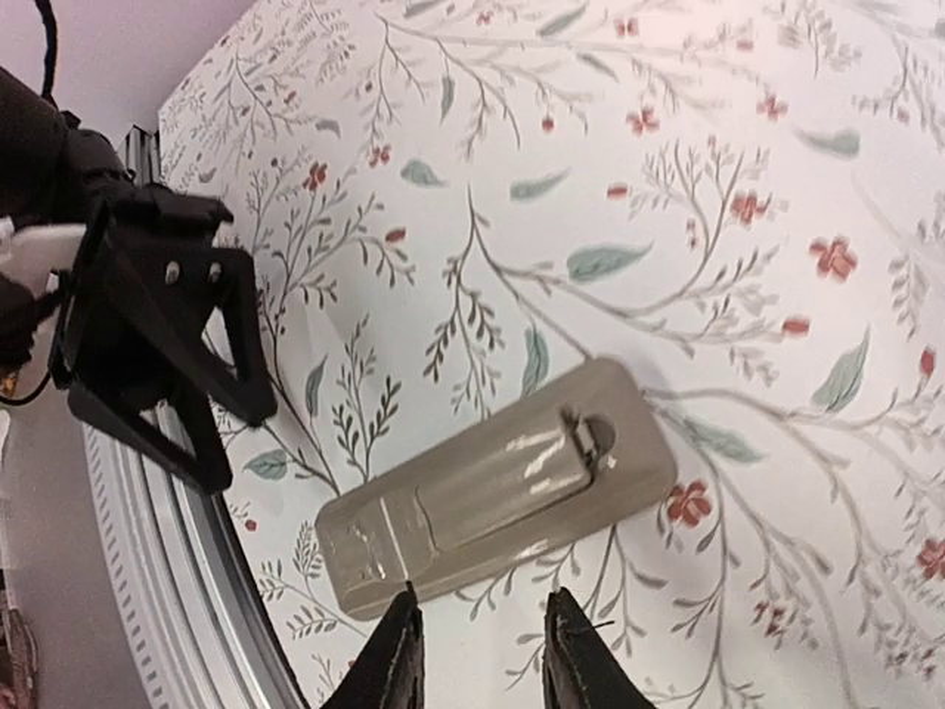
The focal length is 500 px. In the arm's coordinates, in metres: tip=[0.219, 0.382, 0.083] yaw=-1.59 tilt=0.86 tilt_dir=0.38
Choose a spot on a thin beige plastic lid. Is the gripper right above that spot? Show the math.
Thin beige plastic lid: pixel (576, 457)
Going straight down, the gripper lands at: (569, 571)
Gap right in the picture ≈ 0.010 m
Gap up in the picture ≈ 0.035 m
Picture right, in the arm's axes = (cos(yaw), sin(yaw)) = (cos(-1.59), sin(-1.59)) = (-0.019, -1.000)
Picture up, in the arm's axes = (-sin(yaw), cos(yaw)) = (1.000, -0.019)
Move = gap right · picture right + gap up · picture up = 0.010 · (-0.019, -1.000) + 0.035 · (1.000, -0.019) = (0.035, -0.011) m
Goal = tip + move = (0.219, 0.382) + (0.035, -0.011) = (0.254, 0.371) m
Length of the move = √(0.035² + (-0.011)²) = 0.037 m
Lined up (within 0.02 m)? 0.037 ≥ 0.02, so no
